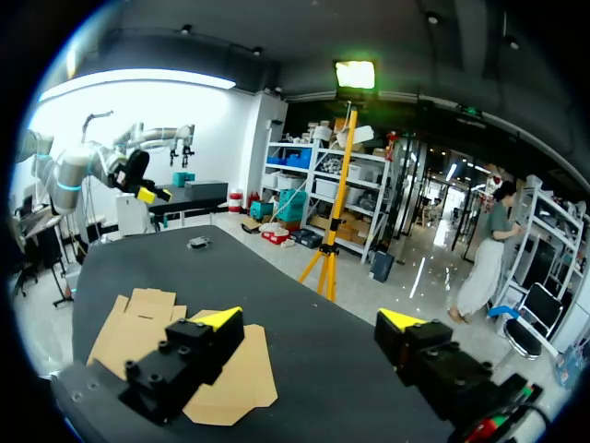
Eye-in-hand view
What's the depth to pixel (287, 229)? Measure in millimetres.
Estimated at 2966 mm.
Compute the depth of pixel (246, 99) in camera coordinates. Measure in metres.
Roughly 2.888 m from the viewpoint.
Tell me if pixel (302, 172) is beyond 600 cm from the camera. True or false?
false
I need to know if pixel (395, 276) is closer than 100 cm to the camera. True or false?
false
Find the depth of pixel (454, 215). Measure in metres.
That's 3.939 m.
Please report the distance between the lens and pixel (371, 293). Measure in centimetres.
191.4 cm from the camera.
